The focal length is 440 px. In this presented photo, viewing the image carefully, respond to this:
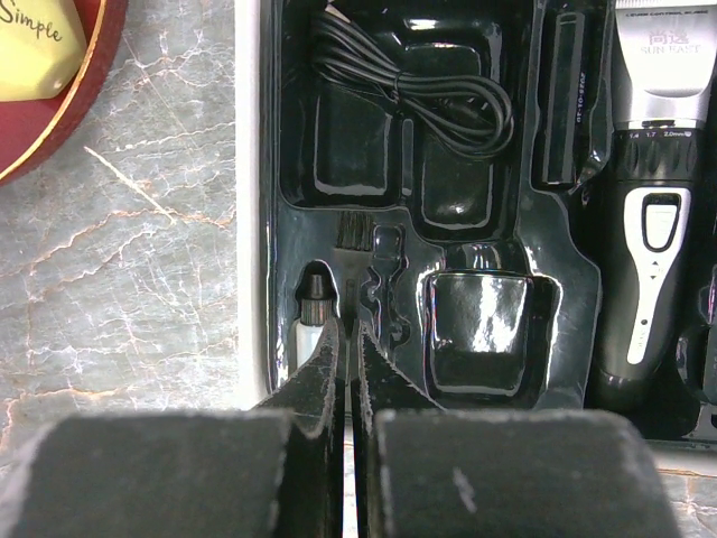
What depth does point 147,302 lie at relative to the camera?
26.2 centimetres

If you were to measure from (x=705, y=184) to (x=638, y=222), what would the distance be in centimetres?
2.8

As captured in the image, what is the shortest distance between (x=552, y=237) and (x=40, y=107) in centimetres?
27.6

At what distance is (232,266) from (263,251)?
70 mm

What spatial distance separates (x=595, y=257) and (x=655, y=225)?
0.025 metres

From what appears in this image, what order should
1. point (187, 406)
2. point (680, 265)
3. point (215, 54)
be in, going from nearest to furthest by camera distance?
1. point (680, 265)
2. point (215, 54)
3. point (187, 406)

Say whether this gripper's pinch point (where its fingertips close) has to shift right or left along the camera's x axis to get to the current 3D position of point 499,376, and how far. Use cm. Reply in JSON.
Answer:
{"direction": "right", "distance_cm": 6.7}

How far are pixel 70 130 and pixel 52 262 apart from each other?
81 mm

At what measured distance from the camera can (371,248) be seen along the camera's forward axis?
18.7 cm

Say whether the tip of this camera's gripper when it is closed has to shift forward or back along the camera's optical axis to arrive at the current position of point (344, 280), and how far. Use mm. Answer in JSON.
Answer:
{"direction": "forward", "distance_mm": 41}

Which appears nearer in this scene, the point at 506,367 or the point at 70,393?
the point at 506,367

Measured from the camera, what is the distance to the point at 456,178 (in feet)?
0.680

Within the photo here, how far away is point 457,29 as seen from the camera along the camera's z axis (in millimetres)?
199

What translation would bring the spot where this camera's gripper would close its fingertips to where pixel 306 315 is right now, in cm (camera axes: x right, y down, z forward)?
(-2.0, -0.1, 4.6)

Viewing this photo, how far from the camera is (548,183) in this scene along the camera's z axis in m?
0.177

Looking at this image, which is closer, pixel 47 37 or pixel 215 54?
pixel 47 37

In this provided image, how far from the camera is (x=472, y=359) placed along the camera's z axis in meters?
0.196

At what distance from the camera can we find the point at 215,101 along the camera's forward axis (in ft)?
0.784

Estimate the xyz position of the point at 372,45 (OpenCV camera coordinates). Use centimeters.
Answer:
(0.7, -9.9, 19.2)

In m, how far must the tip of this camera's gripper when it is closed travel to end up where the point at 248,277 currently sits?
0.061

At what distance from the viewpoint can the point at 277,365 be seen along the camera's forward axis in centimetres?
19.8

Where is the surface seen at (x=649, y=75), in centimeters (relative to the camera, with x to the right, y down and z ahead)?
(11.5, -7.6, 16.9)

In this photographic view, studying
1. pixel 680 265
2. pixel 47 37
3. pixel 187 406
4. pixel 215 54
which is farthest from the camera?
pixel 187 406

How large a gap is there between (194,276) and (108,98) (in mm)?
112

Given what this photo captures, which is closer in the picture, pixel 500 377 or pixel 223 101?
pixel 500 377

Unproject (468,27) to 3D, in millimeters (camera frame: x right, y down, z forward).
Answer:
(51, -110, 197)

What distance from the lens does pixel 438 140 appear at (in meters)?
0.201
